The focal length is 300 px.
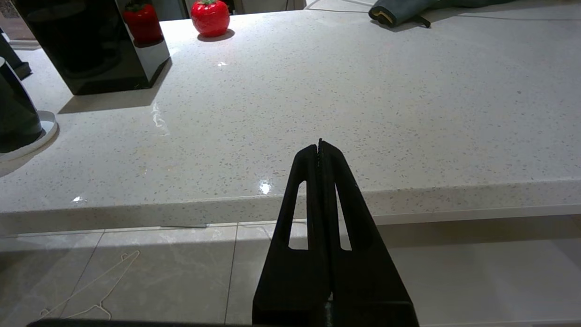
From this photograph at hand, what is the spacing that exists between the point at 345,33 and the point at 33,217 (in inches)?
22.62

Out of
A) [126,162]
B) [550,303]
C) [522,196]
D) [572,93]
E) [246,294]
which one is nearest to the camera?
[522,196]

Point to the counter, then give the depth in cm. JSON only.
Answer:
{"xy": [367, 113], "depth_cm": 40.2}

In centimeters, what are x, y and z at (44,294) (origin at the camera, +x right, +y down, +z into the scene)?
(-95.1, 50.6, 116.6)

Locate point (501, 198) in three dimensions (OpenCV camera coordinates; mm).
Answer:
(218, 36, 307)

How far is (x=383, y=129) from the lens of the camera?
374mm

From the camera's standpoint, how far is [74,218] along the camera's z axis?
31.2cm

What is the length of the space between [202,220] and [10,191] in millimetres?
222

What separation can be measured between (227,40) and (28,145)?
1.266 feet

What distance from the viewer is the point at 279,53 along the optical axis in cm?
55.5

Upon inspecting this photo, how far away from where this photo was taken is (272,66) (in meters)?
0.520

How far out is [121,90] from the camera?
488mm

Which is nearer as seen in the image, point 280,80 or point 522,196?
point 522,196

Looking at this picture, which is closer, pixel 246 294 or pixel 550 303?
pixel 550 303

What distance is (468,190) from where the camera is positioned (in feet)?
0.996

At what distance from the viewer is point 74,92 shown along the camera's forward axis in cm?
48.7

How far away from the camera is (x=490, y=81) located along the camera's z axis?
1.455 feet

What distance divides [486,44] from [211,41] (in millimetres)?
520
